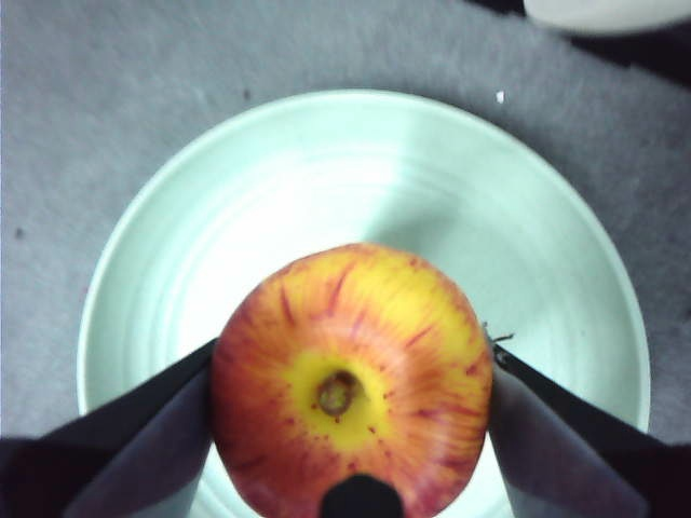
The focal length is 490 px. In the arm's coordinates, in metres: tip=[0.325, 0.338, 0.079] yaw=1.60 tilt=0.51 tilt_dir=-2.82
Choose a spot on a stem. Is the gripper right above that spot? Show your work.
Stem: at (336, 395)
Spot straight below the gripper: (353, 351)
Offset right in the picture ≈ 0.001 m
Offset up in the picture ≈ -0.007 m
Picture right, in the arm's axes = (cos(yaw), sin(yaw)) = (cos(1.60), sin(1.60)) = (-0.029, 1.000)
Picture up, in the arm's axes = (-sin(yaw), cos(yaw)) = (-1.000, -0.029)
Move = offset right × picture right + offset up × picture up = 0.001 × (-0.029, 1.000) + (-0.007) × (-1.000, -0.029) = (0.007, 0.001) m
Goal = tip + move = (0.325, 0.338) + (0.007, 0.001) = (0.332, 0.339) m
Length of the move = √(0.007² + 0.001²) = 0.007 m
Lined up (within 0.02 m)? 0.007 < 0.02, so yes
